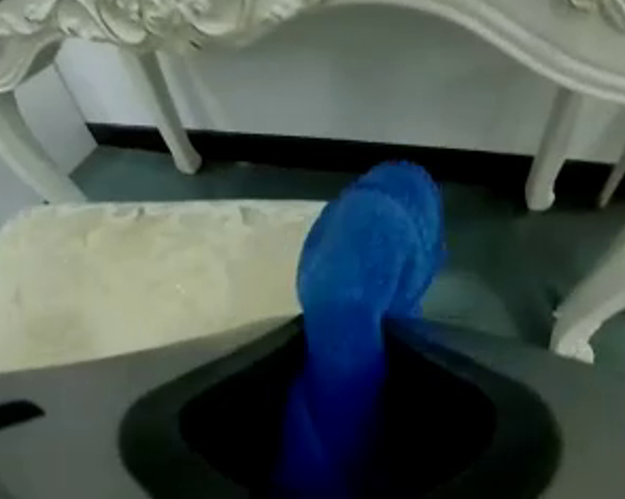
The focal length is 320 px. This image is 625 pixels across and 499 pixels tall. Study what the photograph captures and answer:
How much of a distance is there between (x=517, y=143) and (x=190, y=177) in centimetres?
88.5

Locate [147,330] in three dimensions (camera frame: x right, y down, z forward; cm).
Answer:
(-9.3, 4.9, 17.9)

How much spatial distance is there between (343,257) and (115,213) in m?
0.22

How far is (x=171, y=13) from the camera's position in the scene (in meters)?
0.16

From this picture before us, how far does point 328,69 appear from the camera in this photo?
593 mm

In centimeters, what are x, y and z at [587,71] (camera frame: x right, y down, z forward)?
(13.8, -8.0, 10.8)

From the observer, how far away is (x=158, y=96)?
0.68 m

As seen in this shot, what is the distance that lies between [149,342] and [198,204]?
0.340ft

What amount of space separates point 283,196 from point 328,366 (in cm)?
75.0

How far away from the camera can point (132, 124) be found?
94.4cm

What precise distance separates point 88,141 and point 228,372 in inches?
53.20

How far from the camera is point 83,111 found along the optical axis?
974 millimetres

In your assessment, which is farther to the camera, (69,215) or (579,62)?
(69,215)

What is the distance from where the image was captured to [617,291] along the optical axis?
29.3cm

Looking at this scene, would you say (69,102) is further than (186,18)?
Yes

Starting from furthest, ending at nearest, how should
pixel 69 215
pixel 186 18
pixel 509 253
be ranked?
1. pixel 509 253
2. pixel 69 215
3. pixel 186 18

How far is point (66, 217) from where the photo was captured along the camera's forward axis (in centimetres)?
24.7

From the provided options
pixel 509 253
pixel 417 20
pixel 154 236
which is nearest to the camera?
pixel 154 236

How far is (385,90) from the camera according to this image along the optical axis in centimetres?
59.7

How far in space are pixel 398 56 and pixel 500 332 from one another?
56.7cm

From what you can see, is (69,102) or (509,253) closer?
(509,253)

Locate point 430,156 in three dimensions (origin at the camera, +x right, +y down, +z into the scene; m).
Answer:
(0.280, -0.212, 0.699)

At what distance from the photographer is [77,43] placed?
71.7 centimetres
